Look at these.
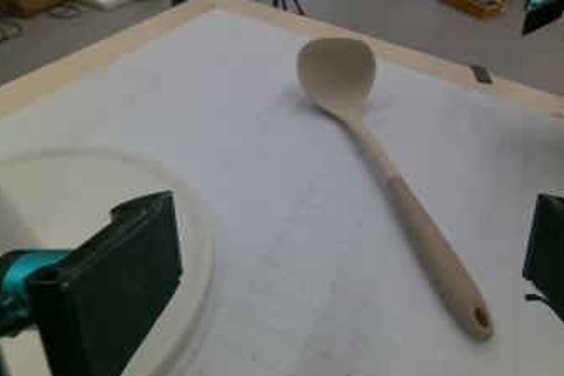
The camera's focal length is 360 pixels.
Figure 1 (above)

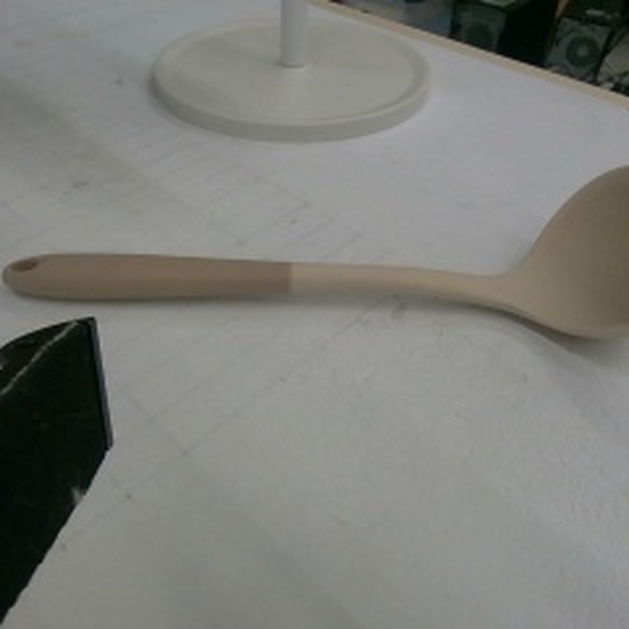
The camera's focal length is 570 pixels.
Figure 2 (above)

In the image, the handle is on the left.
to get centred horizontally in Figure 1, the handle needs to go left.
